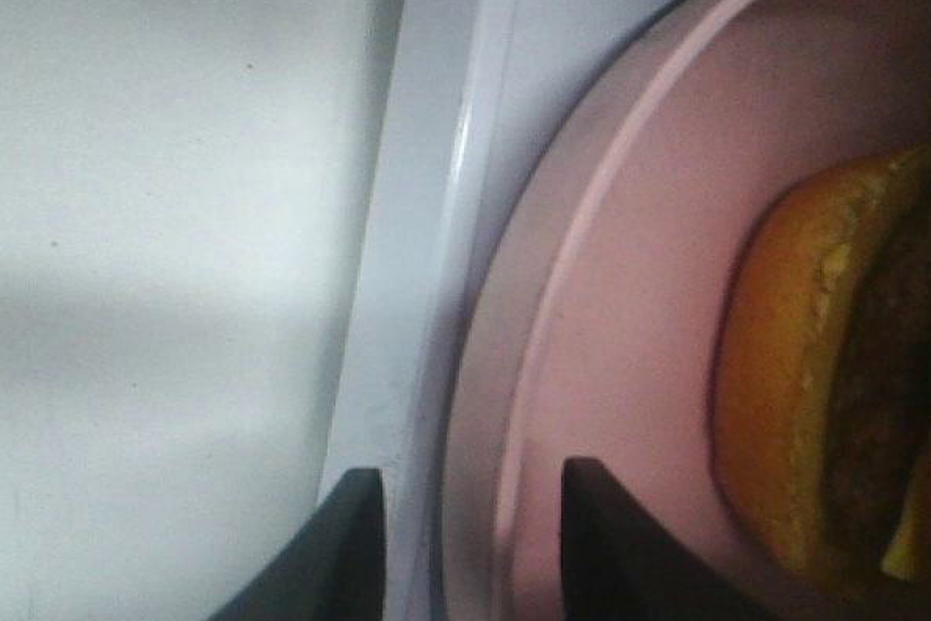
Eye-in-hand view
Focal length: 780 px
Which way should you move, and how far in each direction, so you point directly at the pink plate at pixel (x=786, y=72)? Use a full sentence.

Lining the jaws up with the pink plate requires a translation of 7.2 cm to the right and 6.0 cm up.

Along the approach axis only, how far from the fingertips to the pink plate? Use a full sentence.

Along the tool axis, the pink plate sits beyond the tool tip by 7.7 cm.

